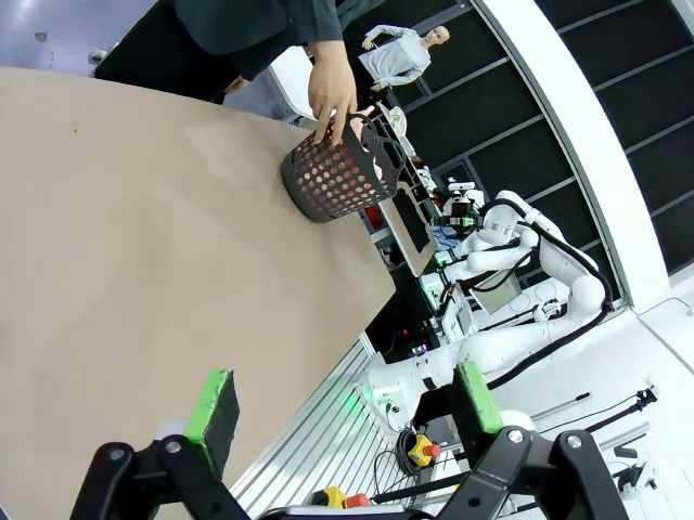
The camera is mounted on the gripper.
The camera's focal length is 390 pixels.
Input: Estimate depth: the point at 652,185. Reply in plain English.
Output: Roughly 3625 mm.
Input: The point at 517,437 to the point at 505,447, how far? Reply in plain English.
Output: Roughly 6 mm in a straight line.
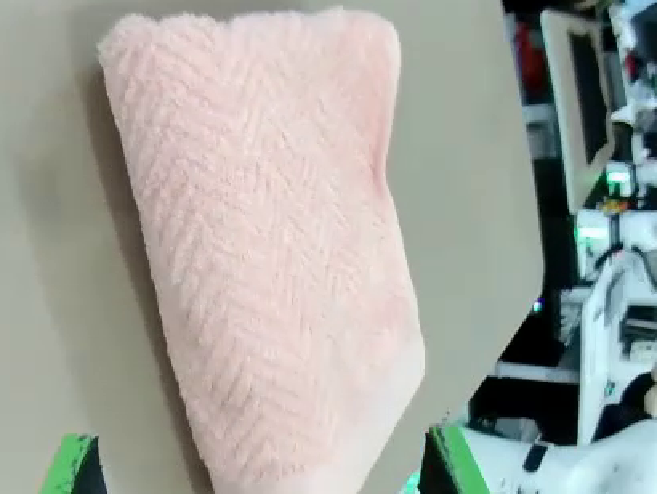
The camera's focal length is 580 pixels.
Input: Estimate depth: the point at 29,190. Reply in plain English.
Output: Roughly 232 mm.
Input: The point at 29,190 to the point at 463,159, how far? Reply in plain English.
Output: Roughly 485 mm in a straight line.
